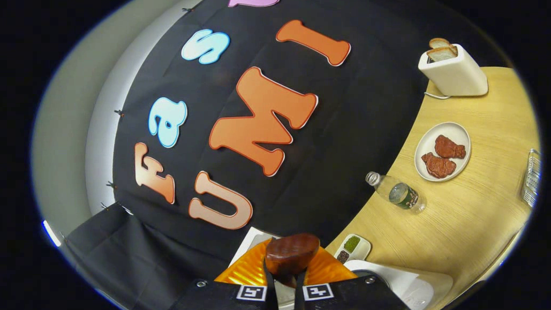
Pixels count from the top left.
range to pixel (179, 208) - 740 millimeters
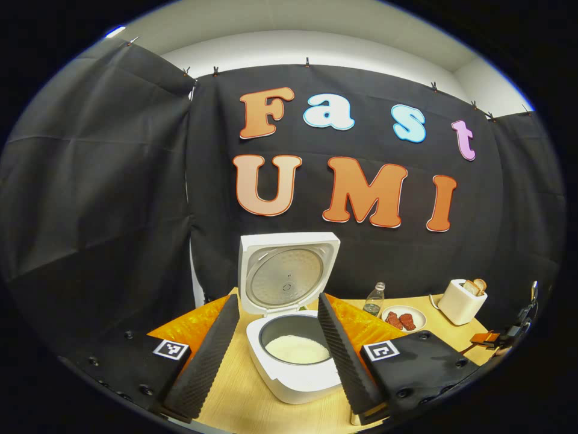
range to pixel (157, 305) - 656 millimeters
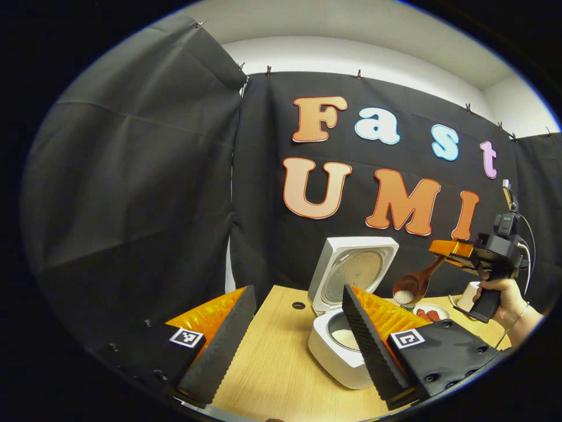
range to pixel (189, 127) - 605 millimeters
